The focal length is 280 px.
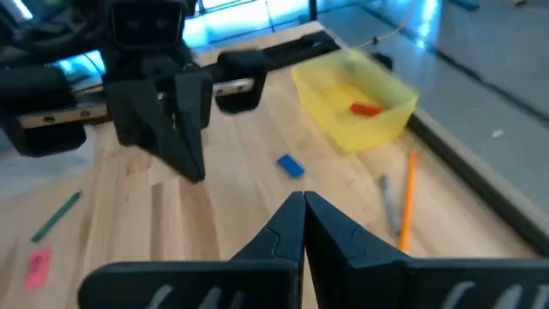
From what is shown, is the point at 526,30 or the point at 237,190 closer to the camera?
the point at 237,190

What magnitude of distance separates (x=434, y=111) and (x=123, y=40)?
1.872 meters

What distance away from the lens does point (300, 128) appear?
480 mm

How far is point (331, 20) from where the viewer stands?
2.816 meters

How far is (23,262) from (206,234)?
0.835 feet

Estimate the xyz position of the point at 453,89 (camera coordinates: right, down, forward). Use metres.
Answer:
(1.153, -0.432, 1.838)

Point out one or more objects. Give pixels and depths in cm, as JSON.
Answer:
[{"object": "blue eraser", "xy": [290, 166], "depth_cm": 41.9}, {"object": "orange pencil", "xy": [409, 199], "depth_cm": 35.4}, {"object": "red eraser", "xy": [366, 109], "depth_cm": 47.2}]

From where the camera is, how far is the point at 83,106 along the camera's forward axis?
18.6 centimetres

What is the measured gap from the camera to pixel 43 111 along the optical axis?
181 mm

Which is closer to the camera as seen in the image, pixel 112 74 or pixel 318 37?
pixel 112 74

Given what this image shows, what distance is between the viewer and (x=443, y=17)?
2532mm

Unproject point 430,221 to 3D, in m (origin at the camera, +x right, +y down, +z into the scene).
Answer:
(0.181, 0.080, 0.334)

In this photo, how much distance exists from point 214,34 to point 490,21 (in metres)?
2.531

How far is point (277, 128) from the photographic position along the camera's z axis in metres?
0.488

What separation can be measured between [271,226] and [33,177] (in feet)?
1.845

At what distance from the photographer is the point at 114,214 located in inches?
16.10

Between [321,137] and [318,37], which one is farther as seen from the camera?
[318,37]

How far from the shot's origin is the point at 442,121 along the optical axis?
1.650 m
